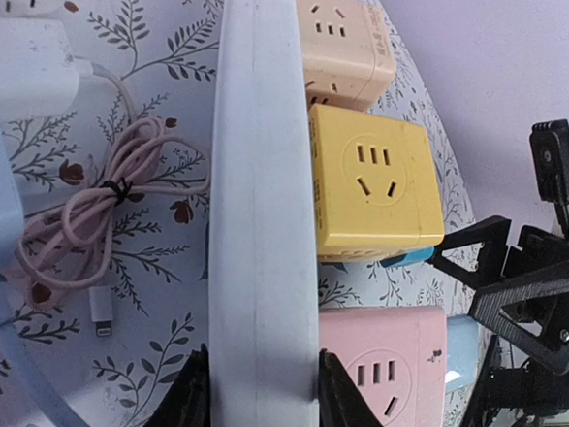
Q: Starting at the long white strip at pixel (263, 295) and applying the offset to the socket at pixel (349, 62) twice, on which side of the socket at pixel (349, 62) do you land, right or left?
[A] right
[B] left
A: [A] right
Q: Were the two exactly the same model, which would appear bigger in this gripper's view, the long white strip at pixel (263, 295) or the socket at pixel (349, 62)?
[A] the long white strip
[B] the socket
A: [A] the long white strip
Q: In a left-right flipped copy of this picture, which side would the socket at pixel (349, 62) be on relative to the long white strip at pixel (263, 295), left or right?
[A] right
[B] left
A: [B] left
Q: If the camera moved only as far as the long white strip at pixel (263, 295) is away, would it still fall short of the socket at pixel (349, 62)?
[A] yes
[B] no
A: [A] yes
